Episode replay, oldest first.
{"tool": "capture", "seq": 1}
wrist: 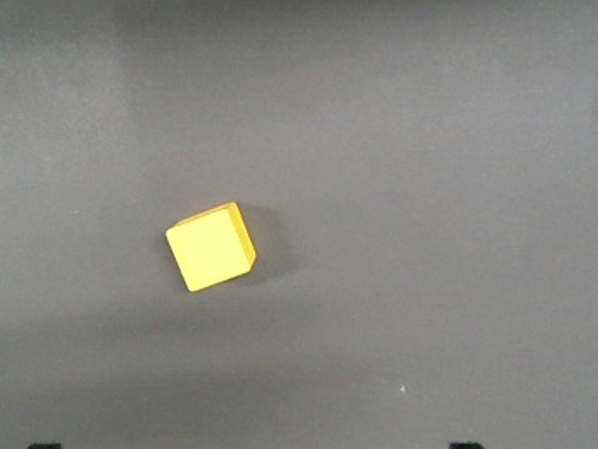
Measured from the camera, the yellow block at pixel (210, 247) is 0.49 m away.
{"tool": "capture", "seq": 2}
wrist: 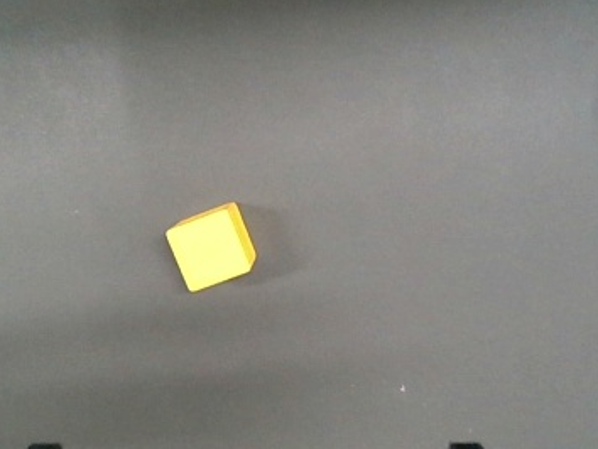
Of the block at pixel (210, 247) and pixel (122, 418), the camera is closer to the block at pixel (210, 247).
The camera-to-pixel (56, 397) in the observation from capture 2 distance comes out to 0.56 m.
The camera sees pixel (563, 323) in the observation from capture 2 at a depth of 0.54 m.
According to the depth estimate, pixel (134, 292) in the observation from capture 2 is 0.55 m from the camera.
